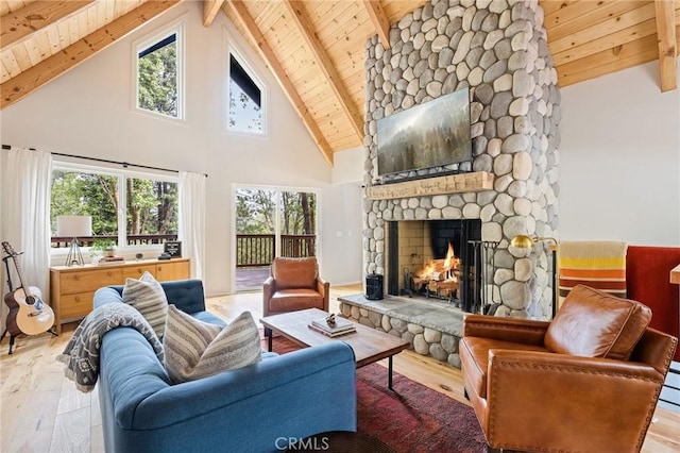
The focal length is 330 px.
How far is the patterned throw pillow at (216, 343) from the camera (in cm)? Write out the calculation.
Endpoints: (162, 344), (261, 344)
Physical span ~ 37.2 cm
Span in the image = 261 - 162 = 99 px
Distance = focal length * physical span / span in the image = 330 * 37.2 / 99 = 124.0 cm
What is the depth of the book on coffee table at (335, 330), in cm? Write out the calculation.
Endpoints: (308, 326), (355, 330)
Physical span ~ 36.2 cm
Span in the image = sqrt((355 - 308)**2 + (330 - 326)**2) = 47 px
Distance = focal length * physical span / span in the image = 330 * 36.2 / 47 = 254.2 cm
